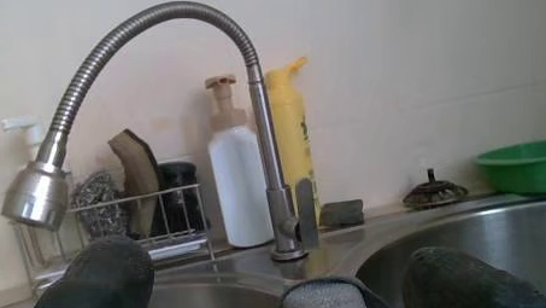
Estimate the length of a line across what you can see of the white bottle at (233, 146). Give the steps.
Real size ≈ 18.8 cm
Endpoints: (219, 76), (253, 245)
Size in pixels = sqrt((253 - 219)^2 + (245 - 76)^2) = 172 px
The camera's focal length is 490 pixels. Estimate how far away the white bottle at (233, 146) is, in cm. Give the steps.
Depth = focal length * real size / size in pixels = 490 * 18.8 / 172 = 53.6 cm
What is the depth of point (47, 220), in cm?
32.8
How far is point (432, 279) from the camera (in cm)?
9.0
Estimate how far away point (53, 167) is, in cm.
33.9
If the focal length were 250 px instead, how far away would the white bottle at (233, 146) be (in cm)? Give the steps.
Depth = focal length * real size / size in pixels = 250 * 18.8 / 172 = 27.3 cm
